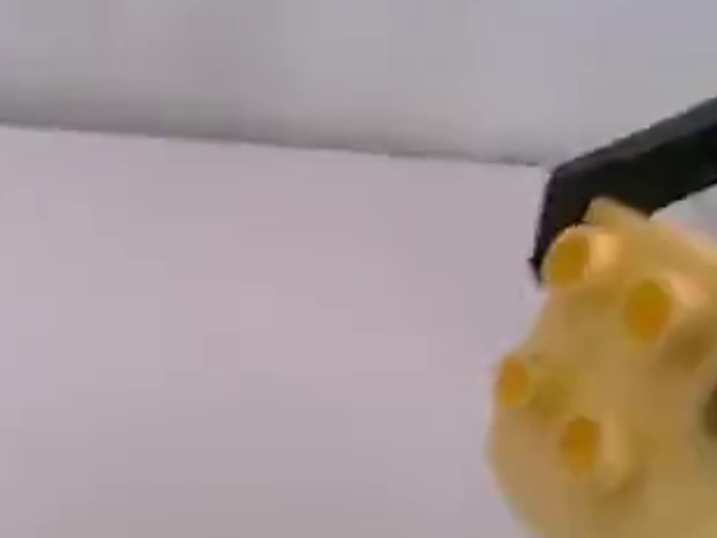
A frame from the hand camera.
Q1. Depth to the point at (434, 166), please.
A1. In camera coordinates, the point at (434, 166) has a depth of 703 mm.

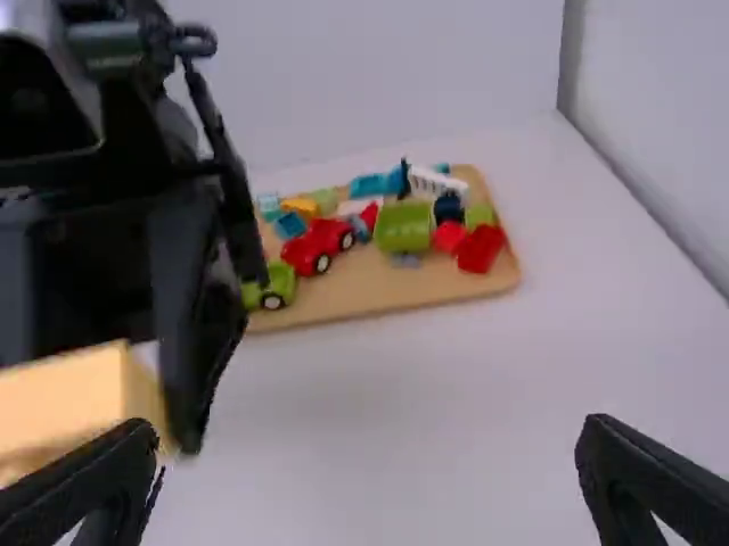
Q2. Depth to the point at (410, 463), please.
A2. In camera coordinates, the point at (410, 463) has a depth of 364 mm.

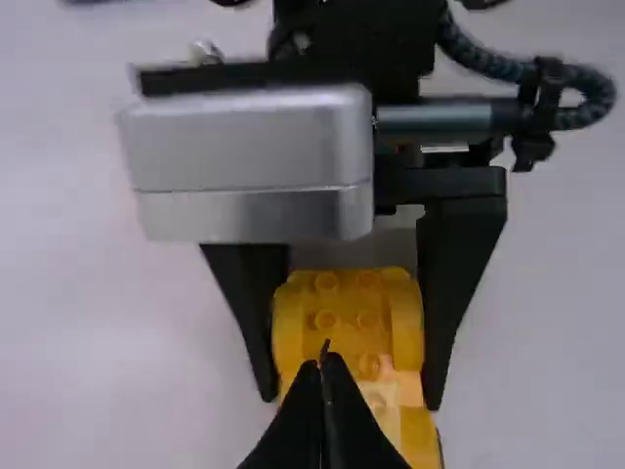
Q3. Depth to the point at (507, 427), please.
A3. In camera coordinates, the point at (507, 427) has a depth of 143 mm.

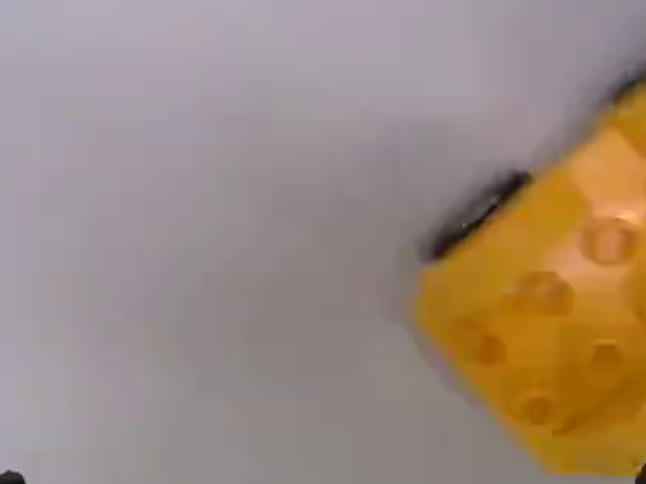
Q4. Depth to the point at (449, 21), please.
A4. In camera coordinates, the point at (449, 21) has a depth of 140 mm.

